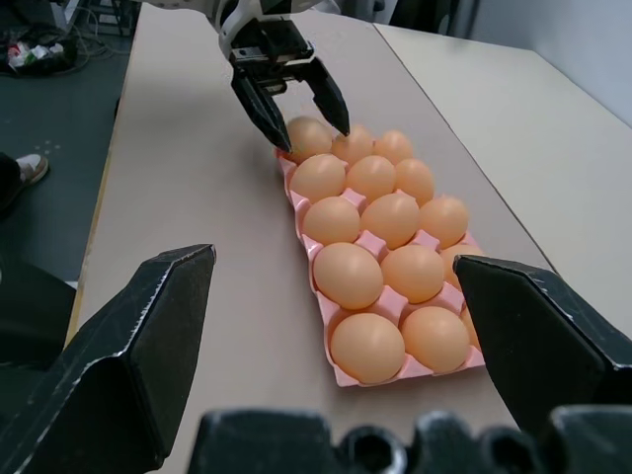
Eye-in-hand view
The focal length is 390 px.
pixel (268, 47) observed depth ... 30.5 cm
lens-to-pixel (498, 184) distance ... 43.0 cm
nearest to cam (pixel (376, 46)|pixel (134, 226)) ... pixel (134, 226)
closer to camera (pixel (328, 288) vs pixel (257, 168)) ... pixel (328, 288)
